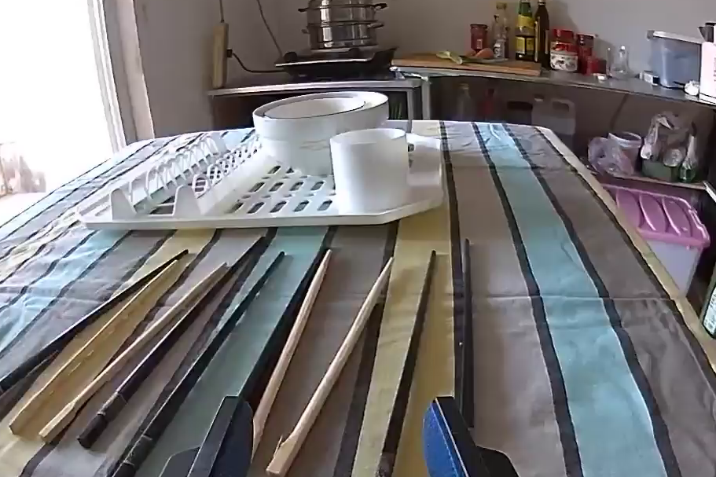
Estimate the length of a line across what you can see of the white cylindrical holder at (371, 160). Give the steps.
Actual span ~ 6.3 cm
Opposite edges: (334, 175), (408, 166)
Span in the image = sqrt((408 - 334)**2 + (175 - 166)**2) = 75 px
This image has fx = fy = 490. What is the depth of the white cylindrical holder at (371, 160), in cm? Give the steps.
Distance from the camera = focal length * actual span / span in the image = 490 * 6.3 / 75 = 41.2 cm
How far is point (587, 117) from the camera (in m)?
1.49
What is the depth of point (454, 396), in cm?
23.3
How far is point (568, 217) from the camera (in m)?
0.40
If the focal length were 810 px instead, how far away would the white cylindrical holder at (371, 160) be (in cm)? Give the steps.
Distance from the camera = focal length * actual span / span in the image = 810 * 6.3 / 75 = 68.0 cm
